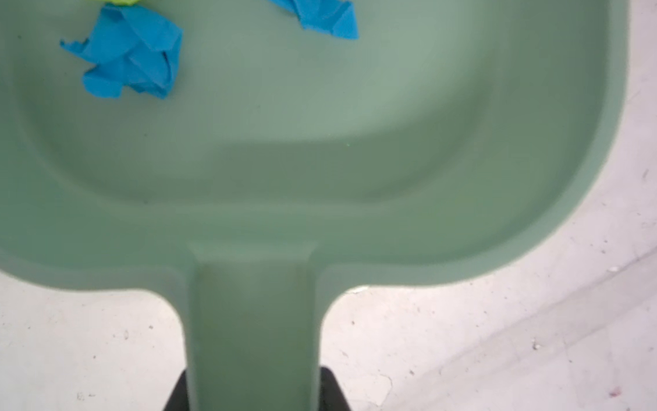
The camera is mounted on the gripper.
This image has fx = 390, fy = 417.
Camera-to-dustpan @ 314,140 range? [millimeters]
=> 106 mm
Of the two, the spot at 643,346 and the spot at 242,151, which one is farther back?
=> The spot at 643,346
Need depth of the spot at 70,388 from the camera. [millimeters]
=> 149 mm
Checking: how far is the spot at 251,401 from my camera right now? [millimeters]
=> 75 mm
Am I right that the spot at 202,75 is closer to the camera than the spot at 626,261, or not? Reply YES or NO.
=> YES
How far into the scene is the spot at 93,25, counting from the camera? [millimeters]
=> 90 mm
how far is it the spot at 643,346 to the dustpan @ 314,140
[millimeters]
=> 178 mm
